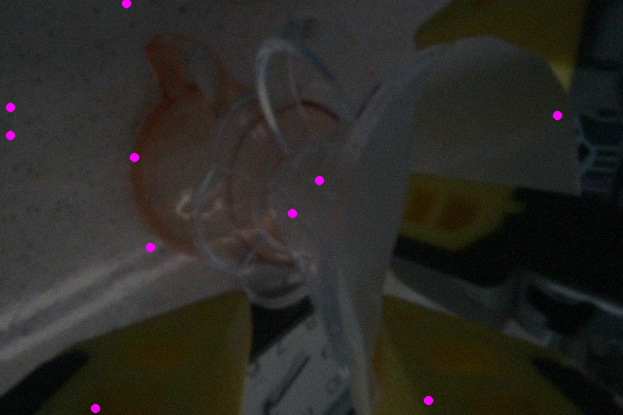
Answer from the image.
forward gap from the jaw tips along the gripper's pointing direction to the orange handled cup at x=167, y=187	13.0 cm
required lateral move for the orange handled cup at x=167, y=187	left
